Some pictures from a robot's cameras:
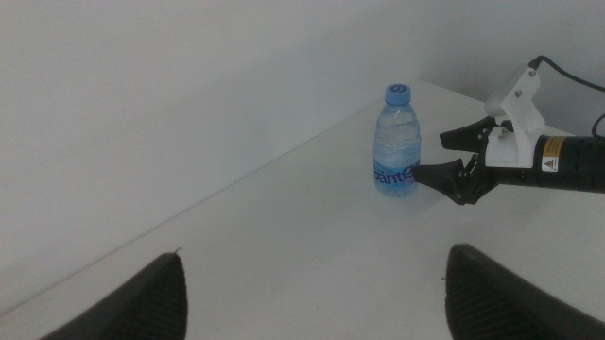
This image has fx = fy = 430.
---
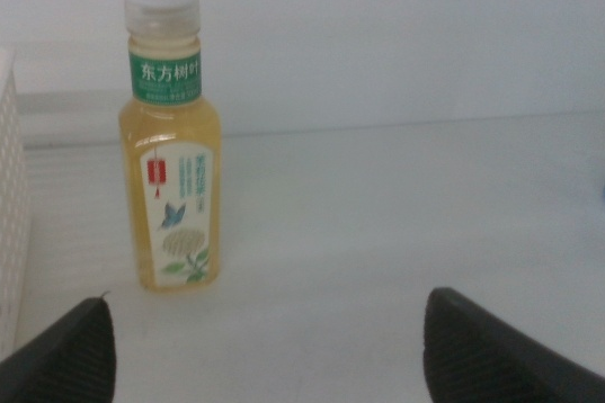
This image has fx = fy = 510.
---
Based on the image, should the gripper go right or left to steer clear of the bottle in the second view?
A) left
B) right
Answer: B
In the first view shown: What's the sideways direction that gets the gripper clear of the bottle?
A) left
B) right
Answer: A
